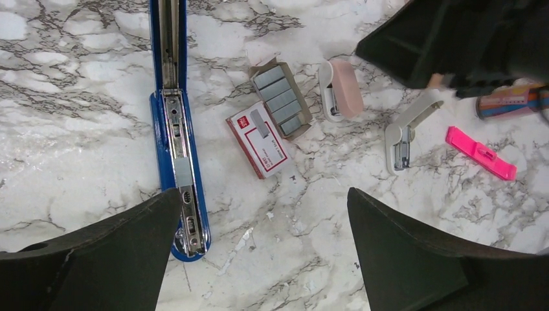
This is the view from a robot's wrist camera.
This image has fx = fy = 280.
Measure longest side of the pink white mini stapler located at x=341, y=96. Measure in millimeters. Best guess, 64 millimetres.
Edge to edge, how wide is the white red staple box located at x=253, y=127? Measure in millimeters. I'd estimate 38 millimetres.
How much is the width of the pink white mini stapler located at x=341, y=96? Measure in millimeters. 42 millimetres wide.
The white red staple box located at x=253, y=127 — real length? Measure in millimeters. Best guess, 67 millimetres.
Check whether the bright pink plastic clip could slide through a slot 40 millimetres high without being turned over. yes
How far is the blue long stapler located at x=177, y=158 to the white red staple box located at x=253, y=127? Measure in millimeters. roughly 77 millimetres
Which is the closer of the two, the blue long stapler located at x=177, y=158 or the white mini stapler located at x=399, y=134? The blue long stapler is the nearer one.
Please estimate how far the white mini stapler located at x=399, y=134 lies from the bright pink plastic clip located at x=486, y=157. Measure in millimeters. roughly 197 millimetres
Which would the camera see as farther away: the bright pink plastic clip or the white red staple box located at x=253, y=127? The bright pink plastic clip, by depth.
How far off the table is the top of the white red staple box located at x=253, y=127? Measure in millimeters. It reaches 17 millimetres.
